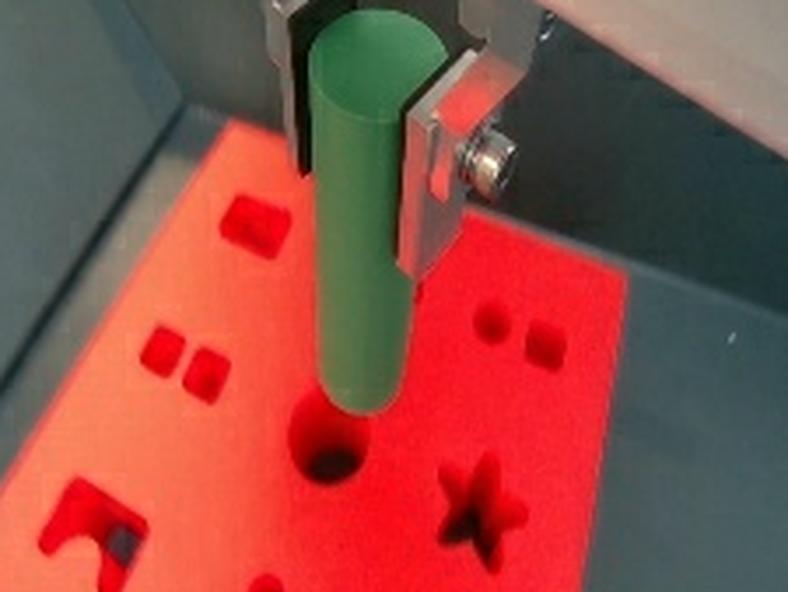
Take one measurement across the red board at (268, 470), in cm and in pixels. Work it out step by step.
Real span ≈ 22.9 cm
Endpoints: (62, 393), (580, 587)
Apparent span = √((580 − 62)² + (587 − 393)²) = 553 px
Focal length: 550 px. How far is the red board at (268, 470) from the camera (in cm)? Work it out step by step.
Depth = focal length × real span / apparent span = 550 × 22.9 / 553 = 22.8 cm
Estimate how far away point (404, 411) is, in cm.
24.0
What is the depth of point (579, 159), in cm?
31.6
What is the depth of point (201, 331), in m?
0.262
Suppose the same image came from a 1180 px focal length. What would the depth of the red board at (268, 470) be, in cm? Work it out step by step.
Depth = focal length × real span / apparent span = 1180 × 22.9 / 553 = 48.9 cm
